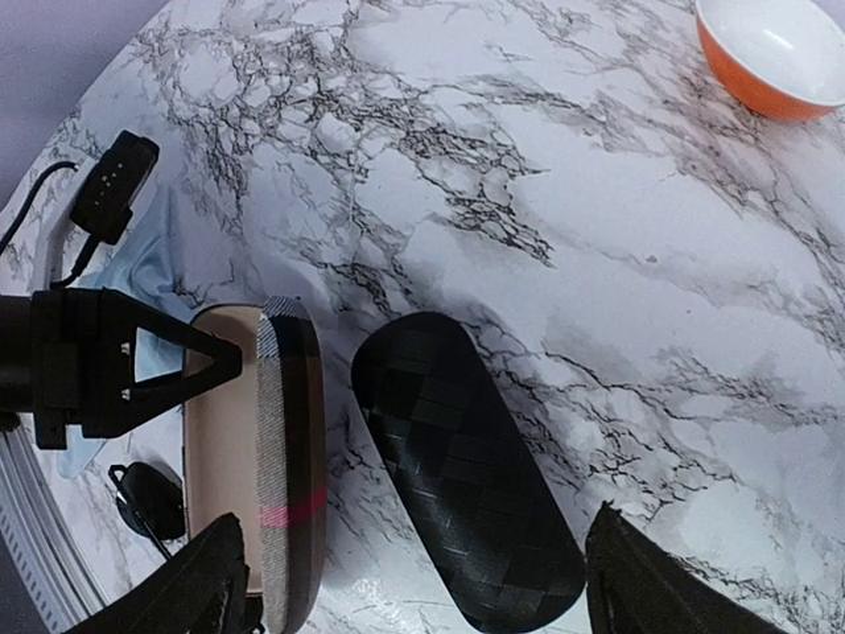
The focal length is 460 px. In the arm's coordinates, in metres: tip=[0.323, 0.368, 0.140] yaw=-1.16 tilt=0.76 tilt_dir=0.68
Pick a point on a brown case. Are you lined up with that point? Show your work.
Brown case: at (291, 462)
Where the gripper would land, going straight down: (467, 496)
Gap right in the picture ≈ -0.063 m
Gap up in the picture ≈ 0.015 m
Picture right, in the arm's axes = (cos(yaw), sin(yaw)) = (cos(-1.16), sin(-1.16)) = (0.399, -0.917)
Picture up, in the arm's axes = (-sin(yaw), cos(yaw)) = (0.917, 0.399)
Move = gap right × picture right + gap up × picture up = -0.063 × (0.399, -0.917) + 0.015 × (0.917, 0.399) = (-0.011, 0.064) m
Goal = tip + move = (0.323, 0.368) + (-0.011, 0.064) = (0.312, 0.432) m
Distance to move = √((-0.011)² + 0.064²) = 0.065 m
Lined up (within 0.02 m)? 0.065 ≥ 0.02, so no
